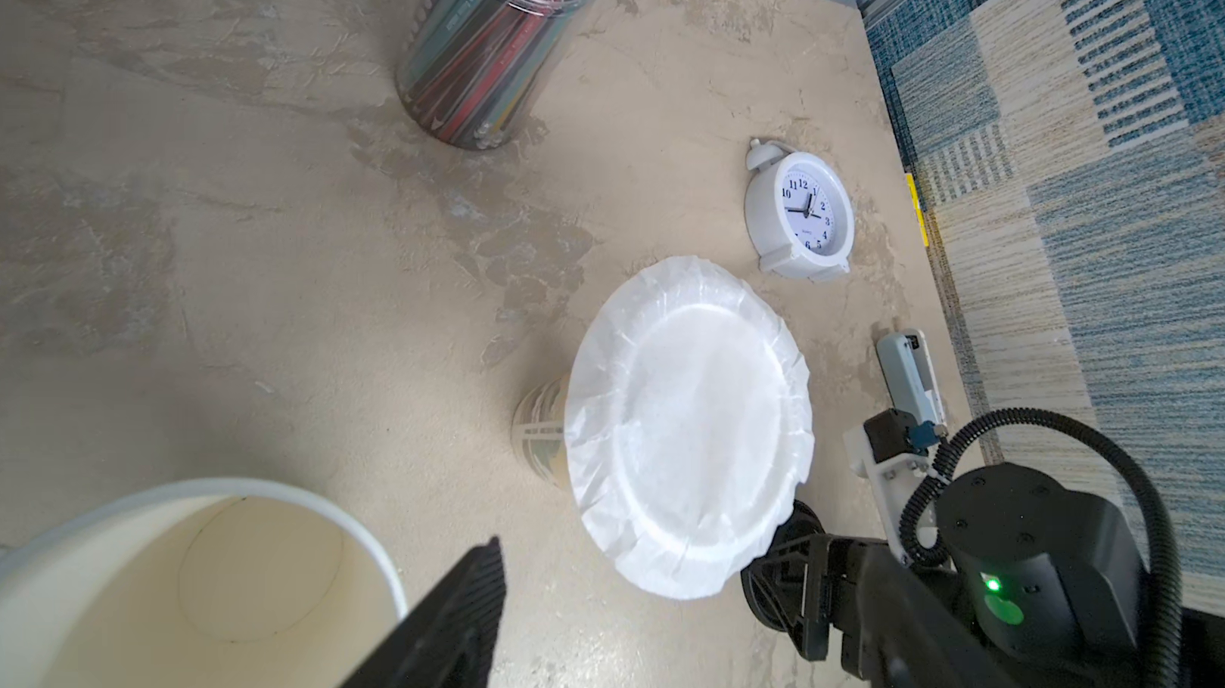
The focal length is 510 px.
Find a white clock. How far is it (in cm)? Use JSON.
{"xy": [800, 212], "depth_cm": 47.6}
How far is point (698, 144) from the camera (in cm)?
45.6
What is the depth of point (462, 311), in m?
0.316
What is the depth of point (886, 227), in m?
0.584
